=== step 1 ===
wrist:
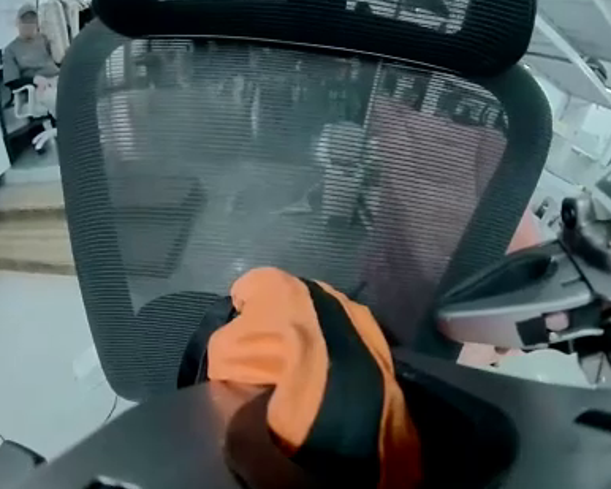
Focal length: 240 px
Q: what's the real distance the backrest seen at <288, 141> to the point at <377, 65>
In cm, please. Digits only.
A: 10.7
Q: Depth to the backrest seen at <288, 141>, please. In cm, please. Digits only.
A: 20.4
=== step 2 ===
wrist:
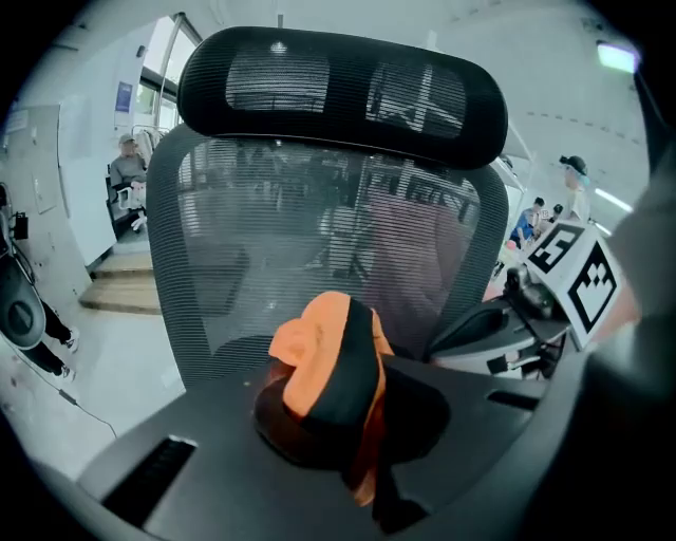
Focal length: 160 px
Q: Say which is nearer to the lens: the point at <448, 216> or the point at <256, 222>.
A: point at <256, 222>
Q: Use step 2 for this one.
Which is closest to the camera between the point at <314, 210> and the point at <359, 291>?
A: point at <314, 210>
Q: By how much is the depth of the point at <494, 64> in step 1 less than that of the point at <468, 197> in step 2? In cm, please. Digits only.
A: 6.2
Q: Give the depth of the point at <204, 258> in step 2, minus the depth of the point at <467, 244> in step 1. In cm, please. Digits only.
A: -6.5
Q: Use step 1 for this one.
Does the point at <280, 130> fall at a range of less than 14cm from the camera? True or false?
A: false
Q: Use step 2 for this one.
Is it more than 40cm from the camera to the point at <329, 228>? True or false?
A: false
